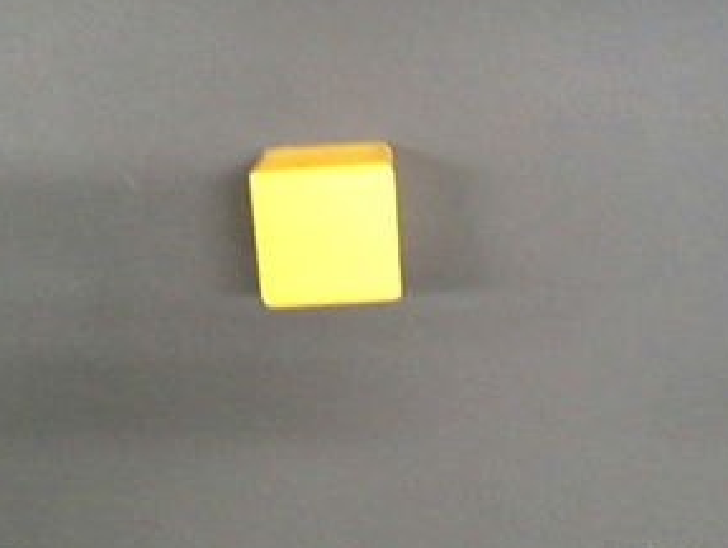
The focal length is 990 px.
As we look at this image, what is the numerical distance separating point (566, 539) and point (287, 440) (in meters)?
0.133

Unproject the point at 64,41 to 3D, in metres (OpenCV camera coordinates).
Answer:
(-0.116, -0.090, 0.378)

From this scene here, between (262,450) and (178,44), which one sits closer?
(178,44)

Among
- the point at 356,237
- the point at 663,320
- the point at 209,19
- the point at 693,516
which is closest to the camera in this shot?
the point at 356,237

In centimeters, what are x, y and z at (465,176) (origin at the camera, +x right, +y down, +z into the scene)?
(4.1, -4.0, 39.4)

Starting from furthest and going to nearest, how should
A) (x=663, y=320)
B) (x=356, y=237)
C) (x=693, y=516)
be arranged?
(x=693, y=516), (x=663, y=320), (x=356, y=237)

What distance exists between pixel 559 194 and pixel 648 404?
0.102 meters

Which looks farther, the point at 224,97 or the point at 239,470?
the point at 239,470

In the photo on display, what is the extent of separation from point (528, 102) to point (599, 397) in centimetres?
13.1

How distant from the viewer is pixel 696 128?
1.276ft

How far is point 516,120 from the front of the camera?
1.272 feet

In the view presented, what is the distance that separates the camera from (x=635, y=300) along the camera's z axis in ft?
1.344

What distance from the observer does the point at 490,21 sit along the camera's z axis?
14.82 inches

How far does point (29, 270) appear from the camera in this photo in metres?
0.405

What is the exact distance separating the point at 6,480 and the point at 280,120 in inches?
7.92

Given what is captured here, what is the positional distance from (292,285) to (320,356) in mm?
69

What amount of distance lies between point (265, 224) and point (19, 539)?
0.669ft

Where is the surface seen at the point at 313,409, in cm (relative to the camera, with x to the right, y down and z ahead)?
(-2.2, 5.8, 42.4)

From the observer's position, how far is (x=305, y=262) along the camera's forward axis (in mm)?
353

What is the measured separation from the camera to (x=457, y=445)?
429 mm

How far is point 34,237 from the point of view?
0.401 m

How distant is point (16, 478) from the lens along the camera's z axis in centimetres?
43.3

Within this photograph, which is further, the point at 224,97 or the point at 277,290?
the point at 224,97
